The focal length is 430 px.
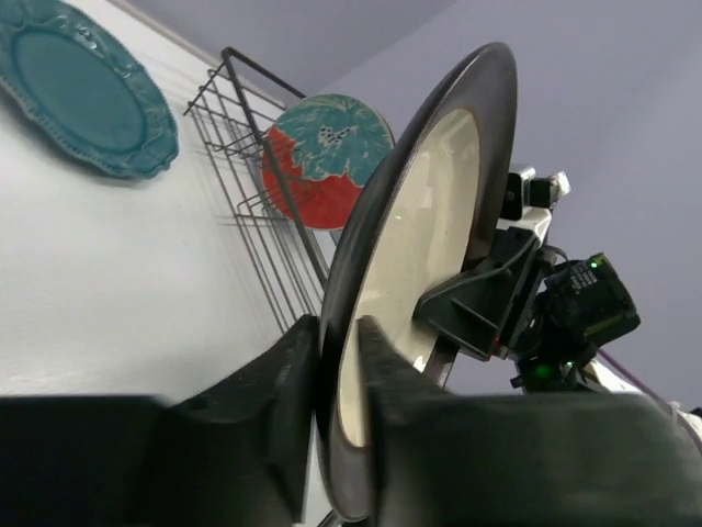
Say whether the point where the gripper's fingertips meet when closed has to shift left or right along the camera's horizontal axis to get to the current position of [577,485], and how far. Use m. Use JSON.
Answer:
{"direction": "right", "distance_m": 0.021}

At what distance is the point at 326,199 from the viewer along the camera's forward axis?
676mm

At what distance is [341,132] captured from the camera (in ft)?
2.20

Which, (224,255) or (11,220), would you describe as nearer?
(11,220)

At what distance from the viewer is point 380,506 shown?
6.1 centimetres

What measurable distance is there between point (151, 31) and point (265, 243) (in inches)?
13.34

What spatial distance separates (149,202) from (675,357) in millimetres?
830

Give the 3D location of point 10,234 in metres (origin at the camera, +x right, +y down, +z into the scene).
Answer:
(-0.257, -0.026, 0.317)

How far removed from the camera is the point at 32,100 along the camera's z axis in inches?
14.21

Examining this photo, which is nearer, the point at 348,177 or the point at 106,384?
the point at 106,384

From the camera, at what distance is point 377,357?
0.10m

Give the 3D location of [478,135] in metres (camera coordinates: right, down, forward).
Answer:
(0.065, -0.070, 0.225)

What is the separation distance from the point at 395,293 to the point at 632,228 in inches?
27.22

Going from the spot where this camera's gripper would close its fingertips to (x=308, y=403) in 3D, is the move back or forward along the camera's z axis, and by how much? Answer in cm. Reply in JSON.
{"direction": "back", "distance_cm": 4.0}

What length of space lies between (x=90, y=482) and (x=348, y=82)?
100.6cm

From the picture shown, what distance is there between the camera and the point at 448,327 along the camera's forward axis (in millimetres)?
279

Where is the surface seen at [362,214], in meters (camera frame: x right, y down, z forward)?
(0.002, -0.016, 0.126)

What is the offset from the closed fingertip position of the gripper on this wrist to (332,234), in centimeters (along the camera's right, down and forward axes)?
(-3.8, -8.9, 73.1)

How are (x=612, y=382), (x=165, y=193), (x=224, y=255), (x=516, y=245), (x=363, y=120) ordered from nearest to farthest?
(x=516, y=245), (x=612, y=382), (x=165, y=193), (x=224, y=255), (x=363, y=120)

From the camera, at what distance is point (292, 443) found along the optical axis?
3.27 inches

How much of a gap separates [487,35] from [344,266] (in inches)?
34.51

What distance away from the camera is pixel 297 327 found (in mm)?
124

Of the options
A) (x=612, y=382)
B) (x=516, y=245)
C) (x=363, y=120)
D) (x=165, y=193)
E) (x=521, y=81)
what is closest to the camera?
(x=516, y=245)

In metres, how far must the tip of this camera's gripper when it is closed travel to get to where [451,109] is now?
0.11

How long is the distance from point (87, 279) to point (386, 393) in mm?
361

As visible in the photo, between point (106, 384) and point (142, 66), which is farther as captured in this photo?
point (142, 66)

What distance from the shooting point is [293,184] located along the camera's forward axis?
68.4 cm
